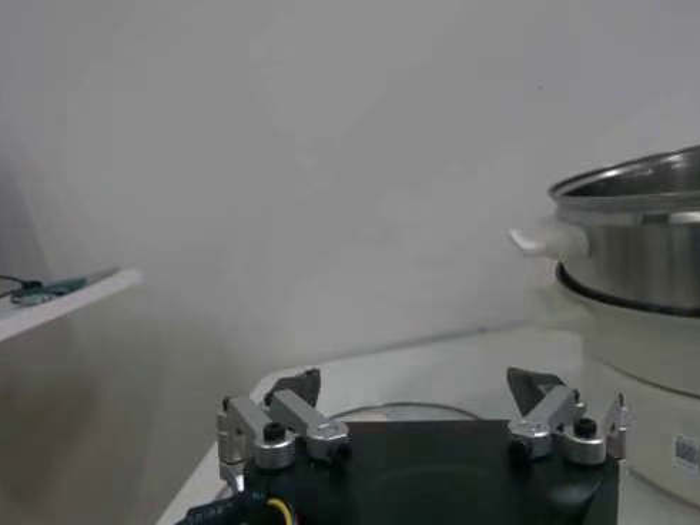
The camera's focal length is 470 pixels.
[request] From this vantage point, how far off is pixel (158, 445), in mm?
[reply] 824
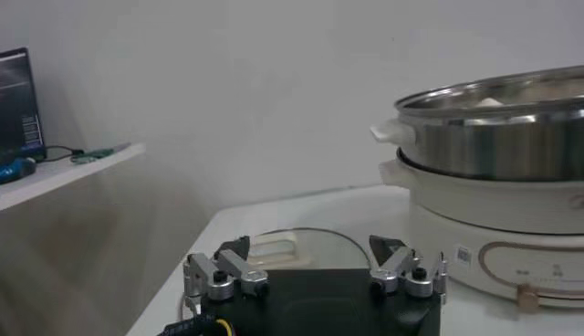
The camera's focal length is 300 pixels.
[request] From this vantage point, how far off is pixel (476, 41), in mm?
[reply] 625
